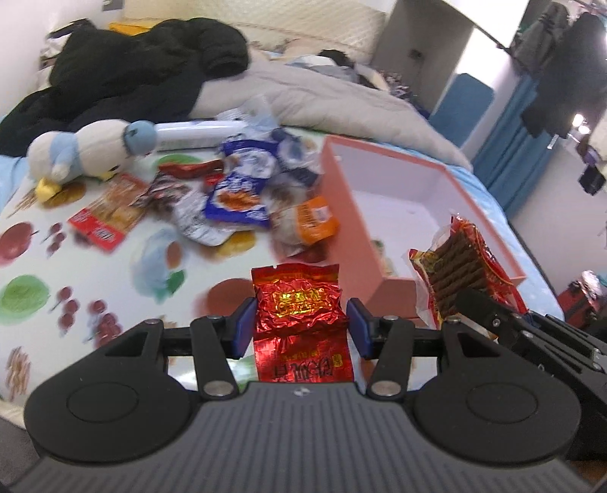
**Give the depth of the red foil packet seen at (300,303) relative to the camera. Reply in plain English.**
That's 5.9 in.

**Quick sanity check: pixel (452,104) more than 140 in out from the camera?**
Nope

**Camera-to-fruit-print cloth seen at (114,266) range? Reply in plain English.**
12.9 in or so.

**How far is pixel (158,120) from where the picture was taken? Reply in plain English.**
About 22.4 in.

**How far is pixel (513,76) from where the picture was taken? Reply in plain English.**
Its depth is about 60.2 in.

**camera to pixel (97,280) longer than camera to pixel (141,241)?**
Nope

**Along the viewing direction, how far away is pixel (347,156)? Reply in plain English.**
Roughly 21.7 in from the viewpoint.

